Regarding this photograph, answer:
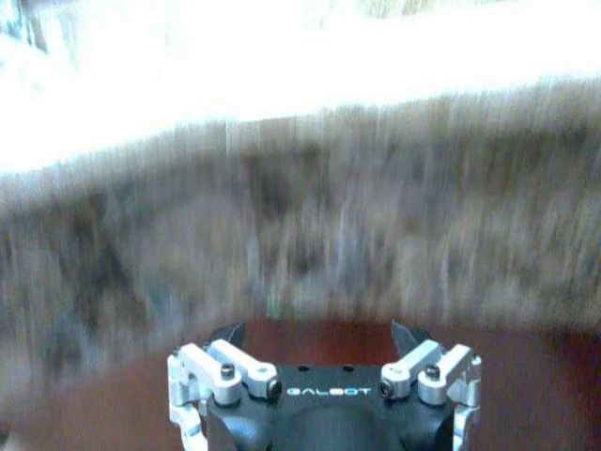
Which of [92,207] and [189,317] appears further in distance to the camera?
[189,317]

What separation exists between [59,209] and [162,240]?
9.0 cm

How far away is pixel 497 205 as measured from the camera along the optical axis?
0.30m

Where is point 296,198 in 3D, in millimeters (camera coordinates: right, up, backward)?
(-8, 27, -341)

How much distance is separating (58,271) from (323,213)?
0.27 meters

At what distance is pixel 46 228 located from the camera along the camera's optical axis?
0.28 meters

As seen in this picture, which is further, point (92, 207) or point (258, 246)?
point (258, 246)

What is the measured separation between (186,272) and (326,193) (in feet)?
0.57

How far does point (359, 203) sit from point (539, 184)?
16.6 centimetres

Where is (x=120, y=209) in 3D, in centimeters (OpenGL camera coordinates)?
(-17.7, 1.5, -29.5)

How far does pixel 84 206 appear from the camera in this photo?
0.923ft

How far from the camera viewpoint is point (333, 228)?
1.136 feet

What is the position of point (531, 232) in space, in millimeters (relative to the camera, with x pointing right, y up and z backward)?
(226, -1, -301)

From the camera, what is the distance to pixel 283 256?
14.70 inches

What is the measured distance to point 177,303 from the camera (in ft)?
1.20

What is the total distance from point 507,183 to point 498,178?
0.034 ft

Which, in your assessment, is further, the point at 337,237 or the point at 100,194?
the point at 337,237

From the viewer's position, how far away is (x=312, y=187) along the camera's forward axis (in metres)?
0.33

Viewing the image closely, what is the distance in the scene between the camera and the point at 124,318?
35.0 centimetres

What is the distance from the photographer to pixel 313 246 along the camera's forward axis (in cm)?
36.1

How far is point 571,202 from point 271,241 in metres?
0.30
